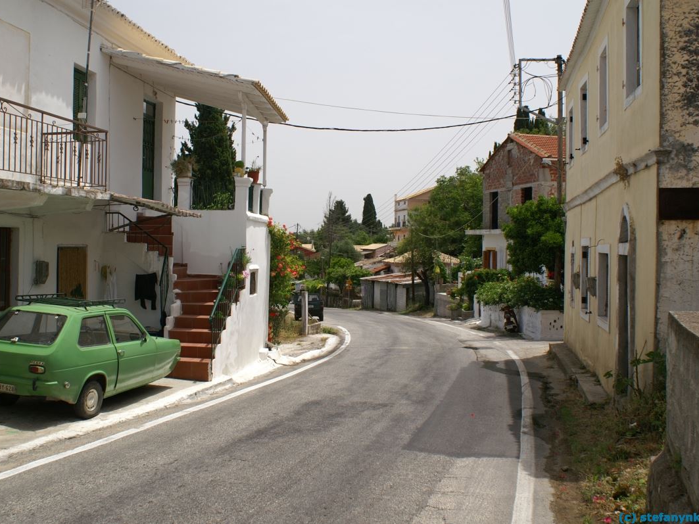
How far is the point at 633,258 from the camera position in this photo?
895cm

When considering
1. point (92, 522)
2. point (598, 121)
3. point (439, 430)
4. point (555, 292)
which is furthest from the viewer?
point (555, 292)

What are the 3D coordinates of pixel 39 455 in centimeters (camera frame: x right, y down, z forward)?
(-339, 211, 654)

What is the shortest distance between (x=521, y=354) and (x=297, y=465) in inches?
498

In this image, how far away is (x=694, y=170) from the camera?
25.3 ft

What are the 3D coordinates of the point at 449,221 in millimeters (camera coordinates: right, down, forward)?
(9660, -3883, 58980)

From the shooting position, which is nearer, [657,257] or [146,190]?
[657,257]

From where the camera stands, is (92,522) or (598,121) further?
(598,121)

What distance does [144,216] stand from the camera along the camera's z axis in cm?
1412

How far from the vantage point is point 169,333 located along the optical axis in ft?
38.1

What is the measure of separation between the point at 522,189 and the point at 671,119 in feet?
102

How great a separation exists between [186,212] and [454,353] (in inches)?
359

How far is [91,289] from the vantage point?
12372 millimetres

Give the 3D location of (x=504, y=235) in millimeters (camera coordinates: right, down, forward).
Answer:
(6556, -1140, 25834)

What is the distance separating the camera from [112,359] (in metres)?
8.37

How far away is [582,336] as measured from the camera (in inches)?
557

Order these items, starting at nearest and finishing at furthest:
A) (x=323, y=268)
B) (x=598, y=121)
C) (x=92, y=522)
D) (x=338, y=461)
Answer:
(x=92, y=522) < (x=338, y=461) < (x=598, y=121) < (x=323, y=268)

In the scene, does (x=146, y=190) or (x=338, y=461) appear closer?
(x=338, y=461)

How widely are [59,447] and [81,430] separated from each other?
672mm

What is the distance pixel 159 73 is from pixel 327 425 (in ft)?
30.7

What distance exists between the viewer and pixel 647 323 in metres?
8.14

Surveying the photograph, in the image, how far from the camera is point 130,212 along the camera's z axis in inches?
545

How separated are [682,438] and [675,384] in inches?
21.6
